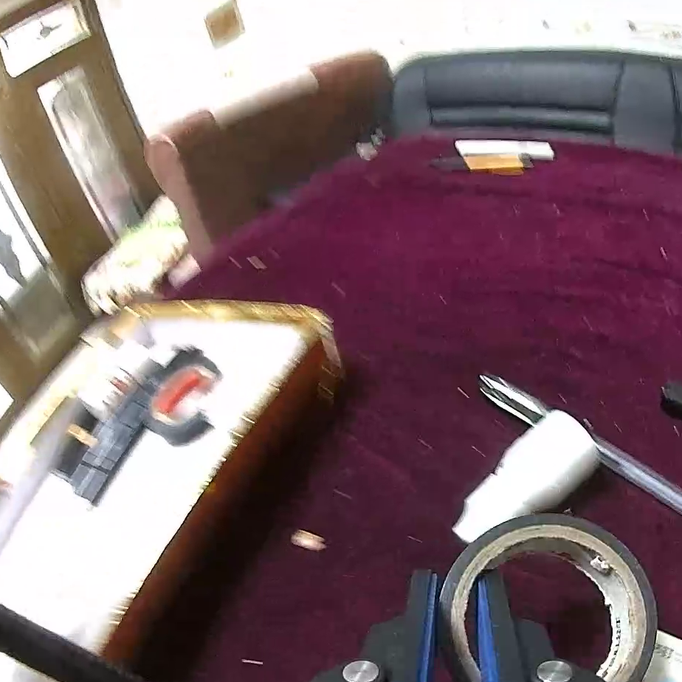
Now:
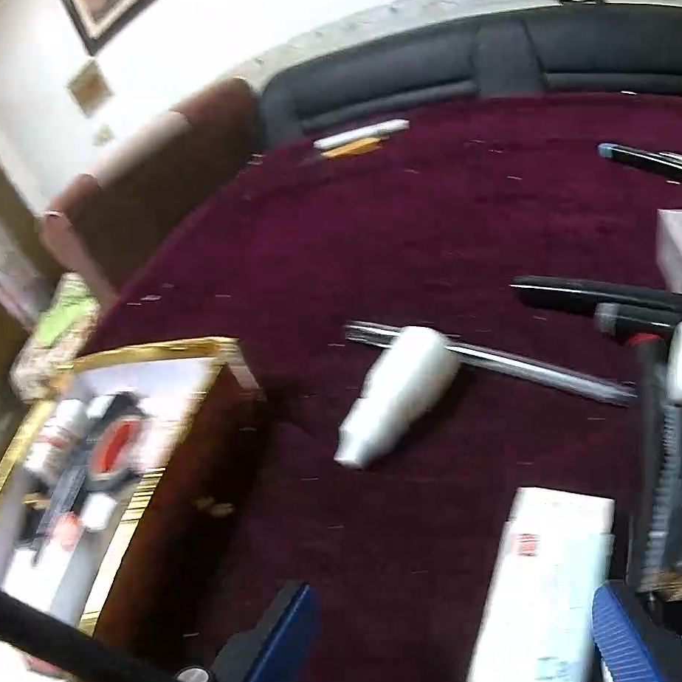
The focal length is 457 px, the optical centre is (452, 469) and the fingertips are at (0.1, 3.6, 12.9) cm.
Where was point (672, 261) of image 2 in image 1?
out of view
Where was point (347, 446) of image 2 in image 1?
[464, 517]
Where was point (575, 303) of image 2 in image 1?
out of view
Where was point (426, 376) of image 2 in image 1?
[563, 470]
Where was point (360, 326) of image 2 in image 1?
[493, 382]
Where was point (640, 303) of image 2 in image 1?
out of view
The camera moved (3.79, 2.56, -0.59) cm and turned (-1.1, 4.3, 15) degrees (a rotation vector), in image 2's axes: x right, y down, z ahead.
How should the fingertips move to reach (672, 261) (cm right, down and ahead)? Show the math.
In image 1: out of view, so can't triangulate
Depth ~ 18.4 cm
Right of the camera ~ 10.6 cm
Down from the camera ~ -10.0 cm
Offset = (right, down, depth) - fingertips = (10.6, -10.0, 18.4) - (0.1, 3.6, 12.9) = (10.5, -13.6, 5.5) cm
Between the fingers? no
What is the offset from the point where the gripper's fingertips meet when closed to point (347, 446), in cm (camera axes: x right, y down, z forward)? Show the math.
In image 1: (464, 517)
Lens distortion: small
With the camera's turn undone = (464, 517) rotated by (1.1, -4.3, -15) degrees = (441, 508)
Disparity in x = 441 - 347 = 94 px
Pixels from centre = 441 - 452 = -11 px
Depth = (focal length * move right - pixels from centre * move ahead) / disparity = (457 * 3.79 - (-11) * (-0.59)) / 94 = (1732.03 - 6.49) / 94 = 1725.54 / 94 = 18.4 cm
Right of the camera = (x - centre x) * depth / focal length = (347 - 452) * 18.4 / 457 = -4.2 cm
Down from the camera = (y - centre y) * depth / focal length = (446 - 469) * 18.4 / 457 = -0.9 cm
Offset = (right, down, depth) - fingertips = (-4.2, -0.9, 18.4) - (0.1, 3.6, 12.9) = (-4.3, -4.5, 5.5) cm
Between the fingers? no
